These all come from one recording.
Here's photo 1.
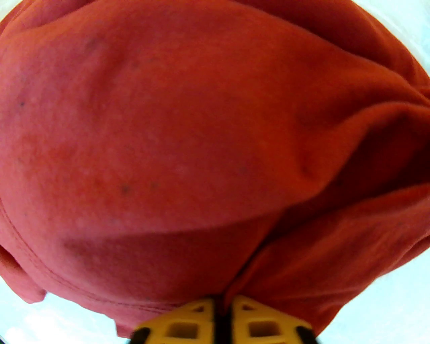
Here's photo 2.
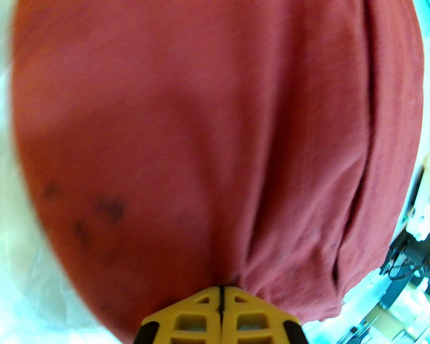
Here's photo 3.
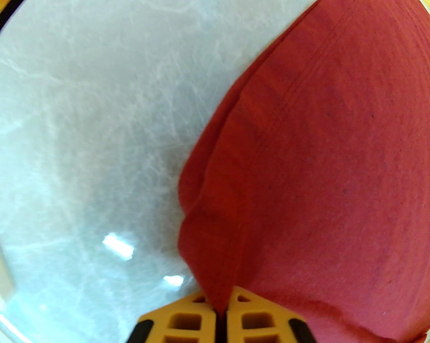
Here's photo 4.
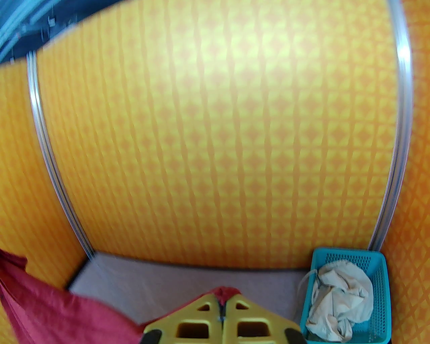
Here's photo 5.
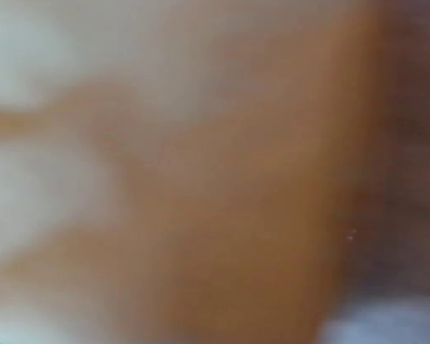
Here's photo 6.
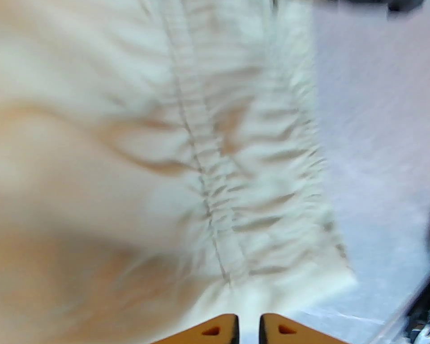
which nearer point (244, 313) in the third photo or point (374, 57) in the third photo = Point (244, 313) in the third photo
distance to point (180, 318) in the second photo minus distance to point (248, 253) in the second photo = -27 millimeters
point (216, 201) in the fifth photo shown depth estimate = 112 millimeters
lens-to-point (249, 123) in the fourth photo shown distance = 549 millimeters
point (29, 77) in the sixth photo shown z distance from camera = 106 millimeters
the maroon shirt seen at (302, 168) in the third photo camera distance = 107 millimeters
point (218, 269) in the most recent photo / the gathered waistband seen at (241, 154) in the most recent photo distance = 61 millimeters
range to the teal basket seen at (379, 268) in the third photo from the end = 526 millimeters
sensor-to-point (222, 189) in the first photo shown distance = 70 millimeters
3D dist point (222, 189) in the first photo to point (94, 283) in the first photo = 70 millimeters
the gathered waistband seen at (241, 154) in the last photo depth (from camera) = 148 millimeters
